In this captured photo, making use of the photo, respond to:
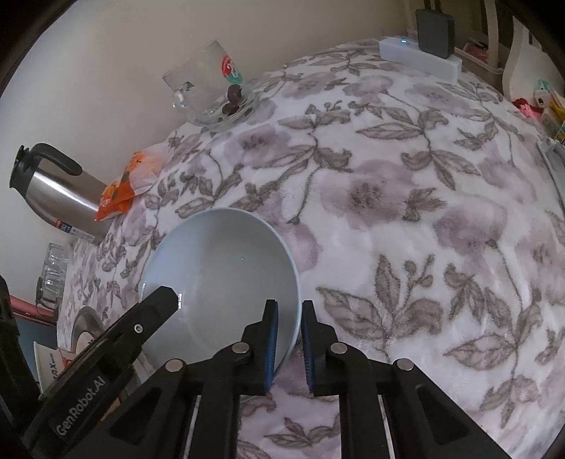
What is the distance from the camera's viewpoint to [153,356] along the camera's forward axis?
0.108 meters

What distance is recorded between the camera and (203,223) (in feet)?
0.435

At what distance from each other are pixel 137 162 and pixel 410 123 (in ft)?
1.159

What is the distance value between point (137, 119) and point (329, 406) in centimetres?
51.7

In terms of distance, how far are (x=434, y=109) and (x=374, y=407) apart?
0.241m

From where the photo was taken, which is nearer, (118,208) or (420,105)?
(420,105)

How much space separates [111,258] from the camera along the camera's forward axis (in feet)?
0.893

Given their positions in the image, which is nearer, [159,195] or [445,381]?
[445,381]

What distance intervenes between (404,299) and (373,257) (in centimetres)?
3.4

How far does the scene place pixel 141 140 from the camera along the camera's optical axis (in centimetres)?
33.9

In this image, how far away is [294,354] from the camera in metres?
0.128

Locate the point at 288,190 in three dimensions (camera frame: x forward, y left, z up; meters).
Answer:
(0.172, -0.001, 0.047)

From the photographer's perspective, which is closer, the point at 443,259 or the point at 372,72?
the point at 443,259

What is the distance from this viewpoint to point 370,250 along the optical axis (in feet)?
0.436

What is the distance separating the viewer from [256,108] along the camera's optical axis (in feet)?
0.777

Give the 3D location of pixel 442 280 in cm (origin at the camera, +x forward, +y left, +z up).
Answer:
(10.8, -9.7, -2.0)

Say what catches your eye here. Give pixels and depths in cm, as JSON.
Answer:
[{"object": "floral tablecloth", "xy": [405, 211], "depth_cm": 13.1}, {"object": "bowl", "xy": [222, 275], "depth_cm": 14.4}]

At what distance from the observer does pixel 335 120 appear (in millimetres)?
180
